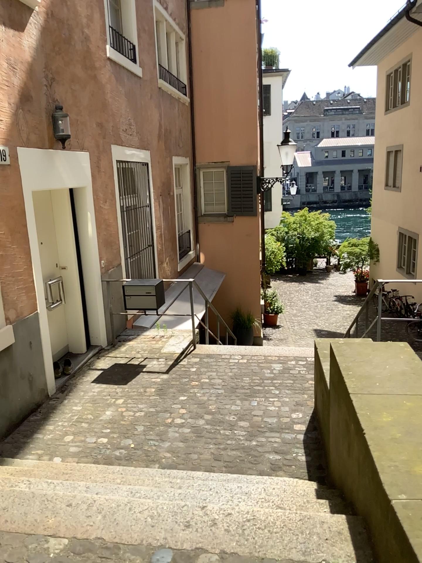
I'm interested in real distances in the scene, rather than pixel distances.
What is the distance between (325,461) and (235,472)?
0.68 m

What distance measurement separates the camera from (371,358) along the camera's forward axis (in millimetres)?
2816

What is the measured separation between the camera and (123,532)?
6.55 ft

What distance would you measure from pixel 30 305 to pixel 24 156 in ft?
4.75

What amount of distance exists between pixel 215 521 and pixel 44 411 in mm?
2814

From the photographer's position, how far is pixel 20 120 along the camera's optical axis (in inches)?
164

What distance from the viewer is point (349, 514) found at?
87.4 inches

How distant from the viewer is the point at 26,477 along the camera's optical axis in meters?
2.54

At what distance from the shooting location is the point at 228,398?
4.57m

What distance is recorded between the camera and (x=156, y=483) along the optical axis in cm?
256

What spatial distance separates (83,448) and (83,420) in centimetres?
49

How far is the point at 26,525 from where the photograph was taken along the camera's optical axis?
2.07 m

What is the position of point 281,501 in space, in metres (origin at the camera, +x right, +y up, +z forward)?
(0.34, -1.09, 2.30)

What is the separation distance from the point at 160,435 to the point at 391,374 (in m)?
2.08

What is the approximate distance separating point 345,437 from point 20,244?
316 centimetres

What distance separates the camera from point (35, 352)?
4367 millimetres

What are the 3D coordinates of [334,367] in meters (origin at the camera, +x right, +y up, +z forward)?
(0.75, -0.53, 2.86)

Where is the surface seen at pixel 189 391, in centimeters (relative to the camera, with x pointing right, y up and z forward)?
(-23, -113, 475)
